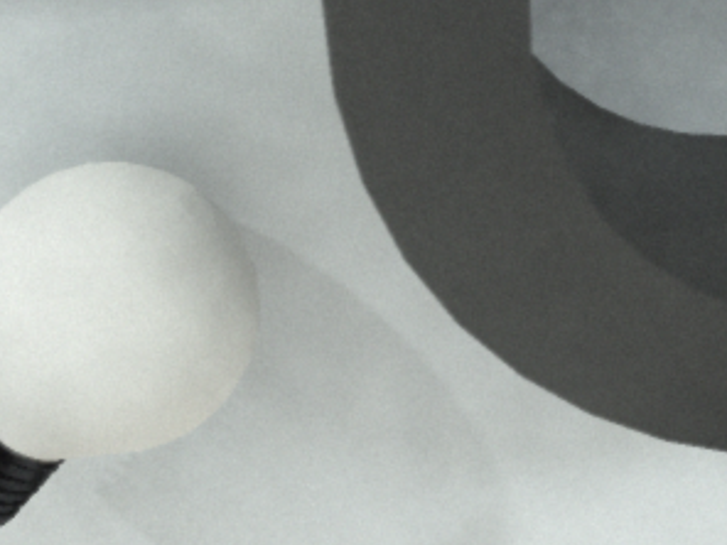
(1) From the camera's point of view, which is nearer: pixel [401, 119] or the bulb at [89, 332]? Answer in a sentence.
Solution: I'd say pixel [401, 119].
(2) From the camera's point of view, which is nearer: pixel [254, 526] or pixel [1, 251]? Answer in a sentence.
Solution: I'd say pixel [1, 251].
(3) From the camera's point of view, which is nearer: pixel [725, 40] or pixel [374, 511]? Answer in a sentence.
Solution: I'd say pixel [725, 40].
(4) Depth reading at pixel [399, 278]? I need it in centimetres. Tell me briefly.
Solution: Somewhere near 17.5 cm.
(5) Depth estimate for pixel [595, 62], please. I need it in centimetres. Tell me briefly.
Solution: Maybe 15.8 cm.
